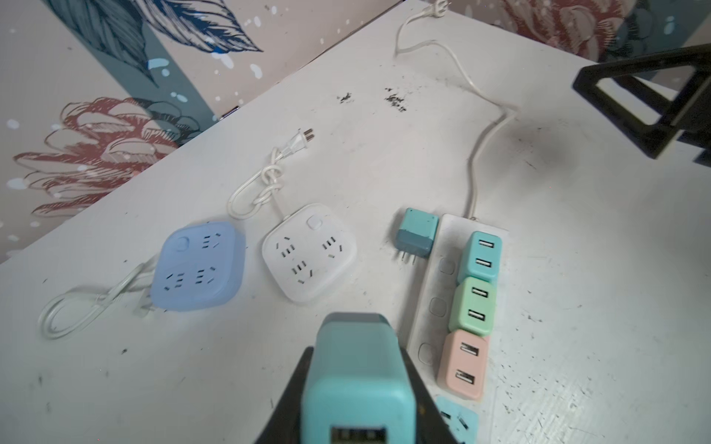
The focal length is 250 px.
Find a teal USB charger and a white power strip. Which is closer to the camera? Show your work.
Teal USB charger: pixel (359, 395), depth ≈ 5.6 cm
White power strip: pixel (309, 252), depth ≈ 28.8 cm
Depths: 5.6 < 28.8
Answer: teal USB charger
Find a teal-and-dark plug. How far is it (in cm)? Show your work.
Pixel: (418, 227)
Edges: (410, 253), (423, 211)
Size in pixels = √((423 - 410)² + (253 - 211)²) = 44 px
Real size ≈ 4.9 cm
Depth = focal length · real size / size in pixels = 250 · 4.9 / 44 = 27.8 cm
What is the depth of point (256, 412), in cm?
24.8
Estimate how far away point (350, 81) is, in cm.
47.7
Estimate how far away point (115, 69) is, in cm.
36.3
